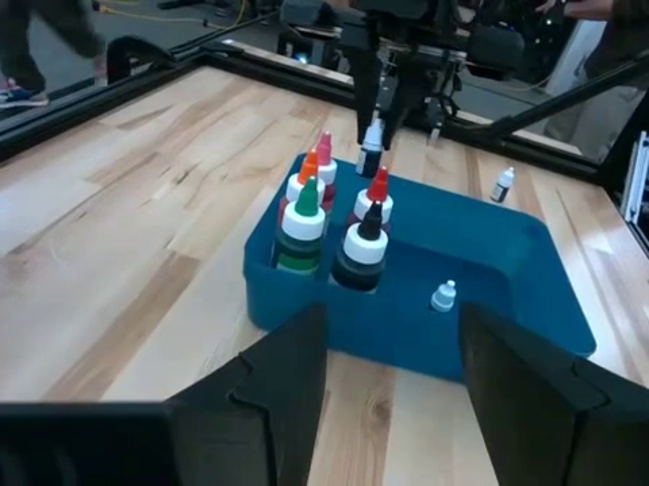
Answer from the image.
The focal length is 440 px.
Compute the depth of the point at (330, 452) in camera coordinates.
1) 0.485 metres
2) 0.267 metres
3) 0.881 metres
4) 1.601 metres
2)
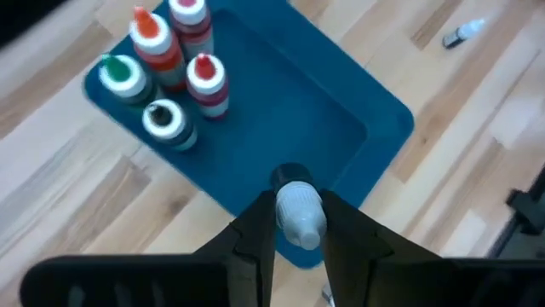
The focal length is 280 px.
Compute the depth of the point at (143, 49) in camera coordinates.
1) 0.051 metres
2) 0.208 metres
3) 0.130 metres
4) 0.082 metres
2)
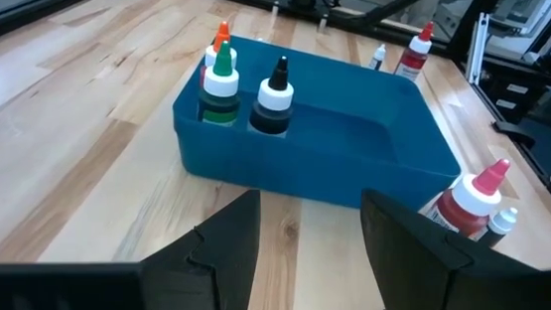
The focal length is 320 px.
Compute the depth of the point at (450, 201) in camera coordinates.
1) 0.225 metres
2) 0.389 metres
1)
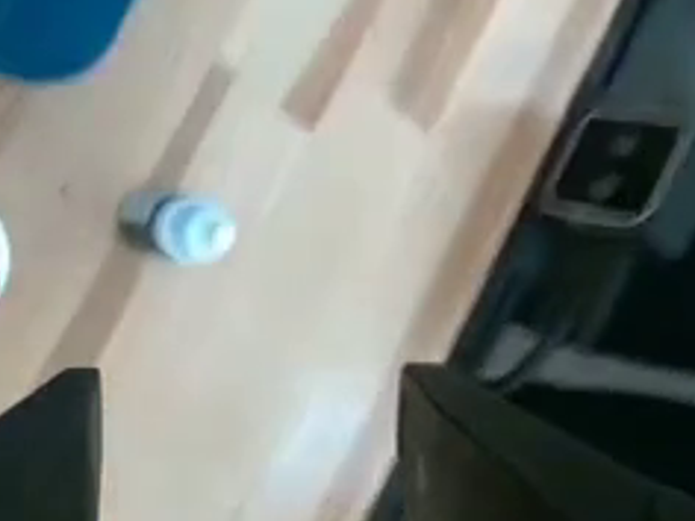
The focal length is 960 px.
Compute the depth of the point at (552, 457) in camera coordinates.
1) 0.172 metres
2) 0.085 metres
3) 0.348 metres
2)
